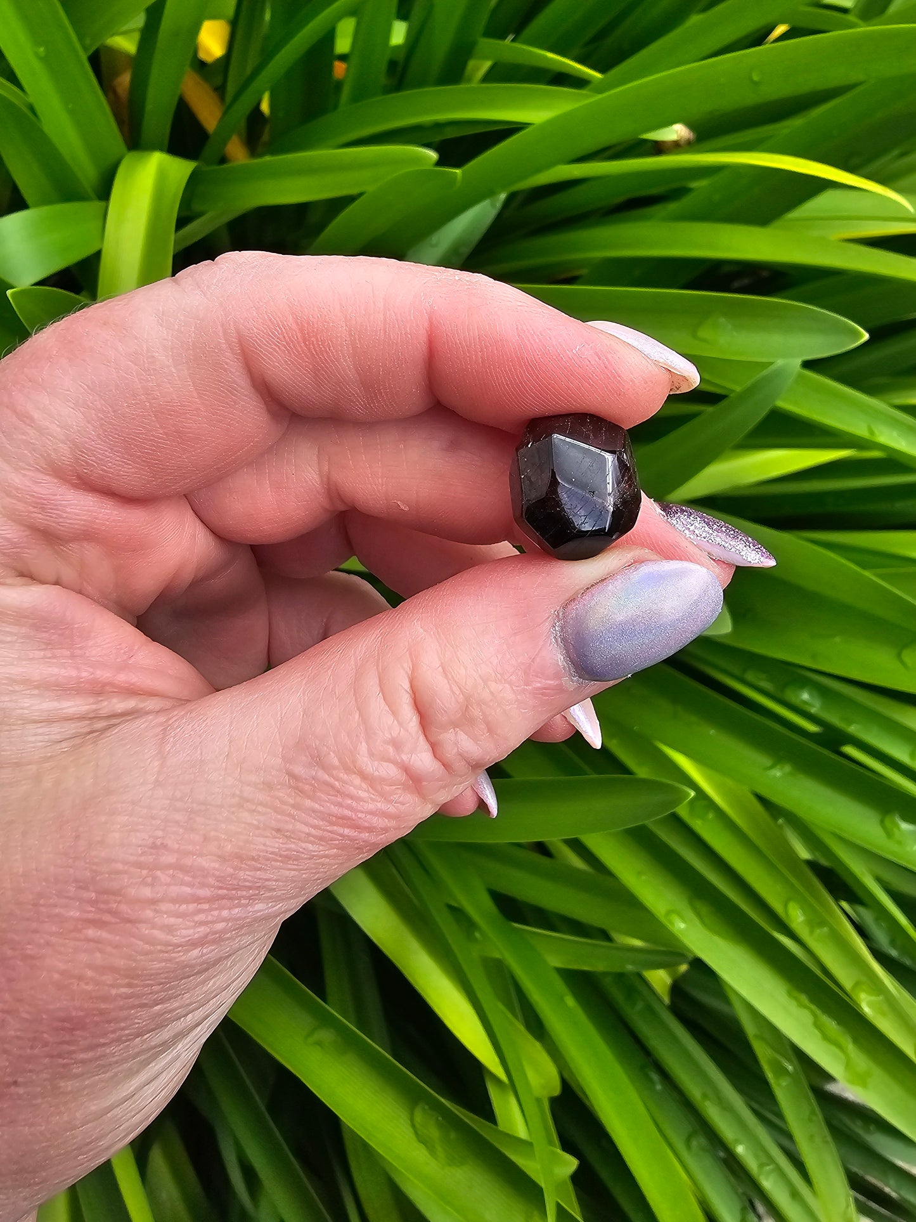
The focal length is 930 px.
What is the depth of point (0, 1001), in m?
0.10
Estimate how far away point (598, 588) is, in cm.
10.8
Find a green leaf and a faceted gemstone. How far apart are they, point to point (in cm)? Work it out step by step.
Green leaf: at (710, 321), depth: about 15.6 cm
Faceted gemstone: at (574, 485), depth: about 10.3 cm
Gap across the image: about 4.5 cm
Depth gap = 15.6 - 10.3 = 5.3 cm
Straight-line distance = sqrt(gap across the image^2 + depth gap^2) = sqrt(4.5^2 + 5.3^2) = 7.0 cm
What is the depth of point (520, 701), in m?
0.11
